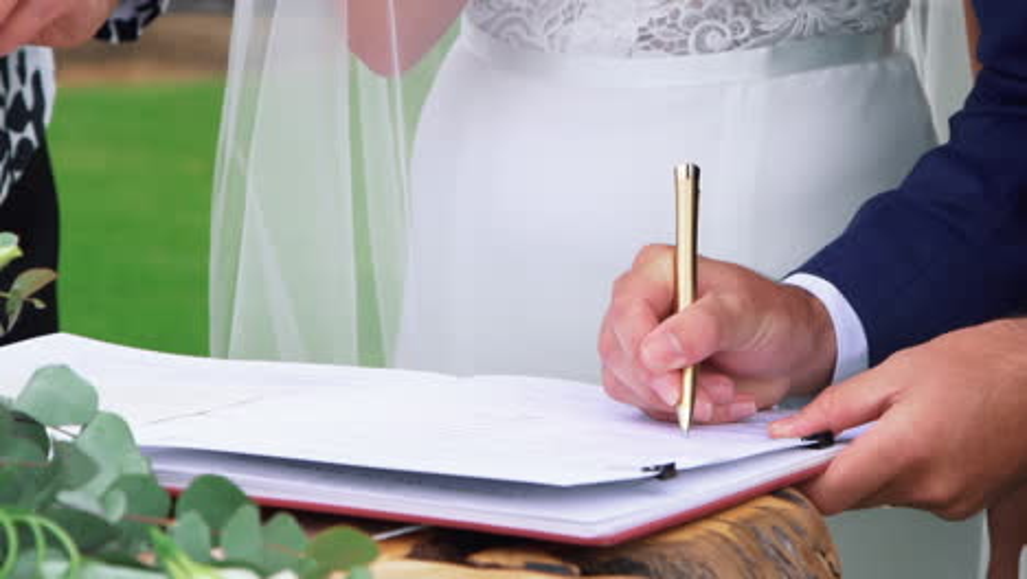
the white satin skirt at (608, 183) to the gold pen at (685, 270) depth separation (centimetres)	38
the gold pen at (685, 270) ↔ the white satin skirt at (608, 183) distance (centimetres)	39
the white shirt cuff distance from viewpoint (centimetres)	147
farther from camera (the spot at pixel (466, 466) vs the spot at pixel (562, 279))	spot at pixel (562, 279)
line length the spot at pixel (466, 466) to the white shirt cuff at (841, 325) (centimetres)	33
